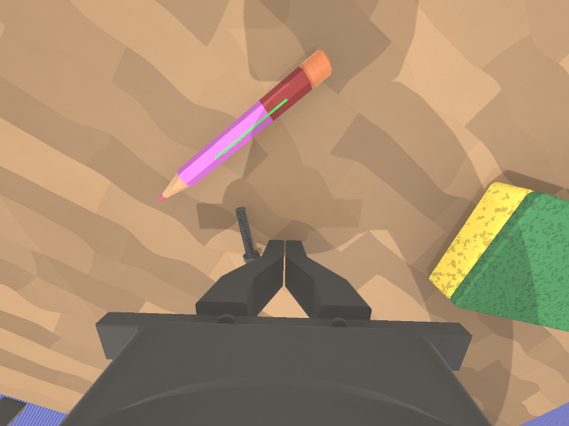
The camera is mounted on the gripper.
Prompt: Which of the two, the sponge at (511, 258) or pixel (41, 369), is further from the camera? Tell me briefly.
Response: Pixel (41, 369) is further away.

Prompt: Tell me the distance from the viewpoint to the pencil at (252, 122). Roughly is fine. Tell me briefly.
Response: Estimated at 95 mm.

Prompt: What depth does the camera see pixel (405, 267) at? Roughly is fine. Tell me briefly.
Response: The camera is 140 mm from pixel (405, 267).

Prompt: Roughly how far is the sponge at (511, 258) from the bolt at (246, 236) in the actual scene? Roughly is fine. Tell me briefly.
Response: Estimated: 142 mm.

